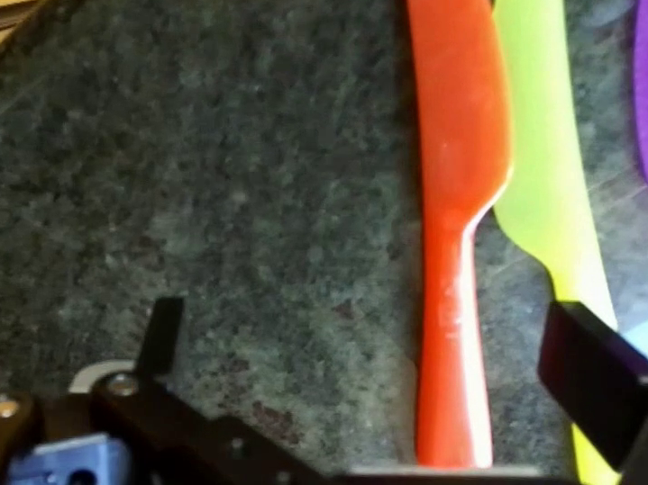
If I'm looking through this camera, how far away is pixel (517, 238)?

188 millimeters

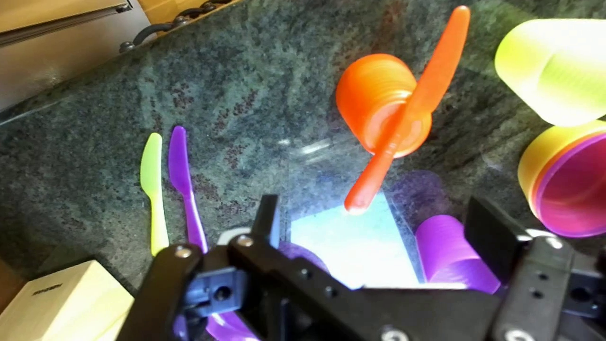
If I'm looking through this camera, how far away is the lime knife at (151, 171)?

377 millimeters

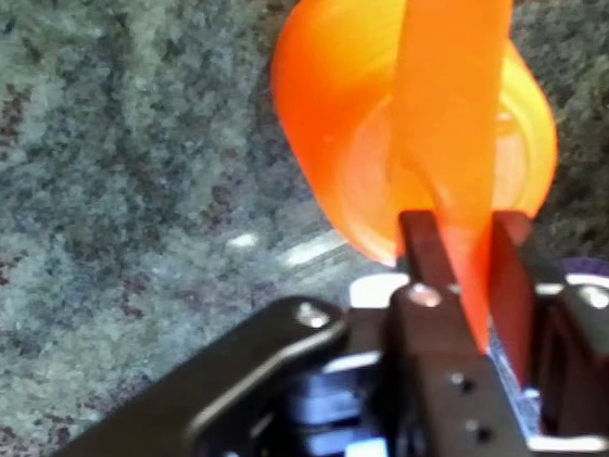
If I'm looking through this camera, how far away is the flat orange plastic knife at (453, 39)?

149 millimeters

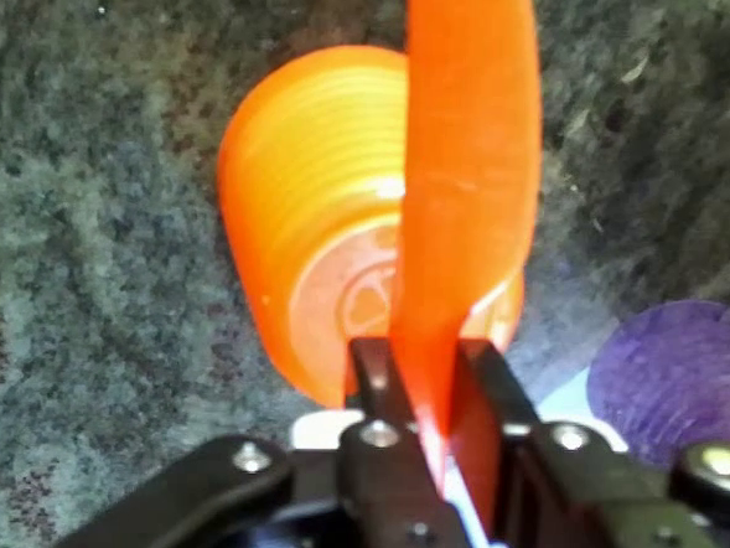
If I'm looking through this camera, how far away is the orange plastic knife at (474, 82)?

150 millimeters

